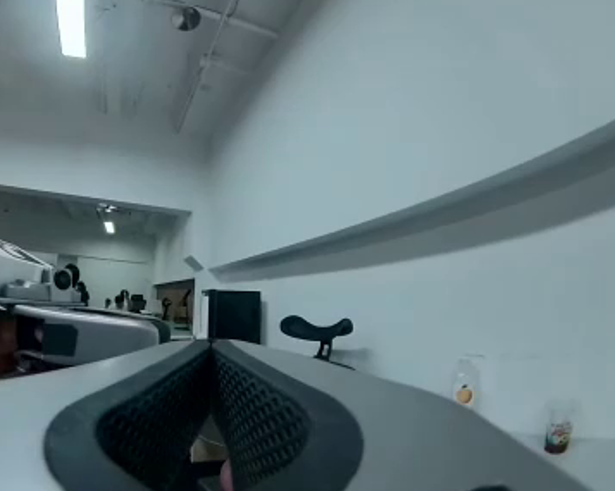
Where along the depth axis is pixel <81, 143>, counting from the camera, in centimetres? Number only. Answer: 183.4
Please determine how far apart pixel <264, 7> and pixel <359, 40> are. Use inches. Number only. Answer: 35.5
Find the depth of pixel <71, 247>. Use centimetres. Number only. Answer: 329.9
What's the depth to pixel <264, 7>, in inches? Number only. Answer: 55.1
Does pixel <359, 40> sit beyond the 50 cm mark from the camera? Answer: Yep
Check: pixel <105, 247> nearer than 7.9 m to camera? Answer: Yep
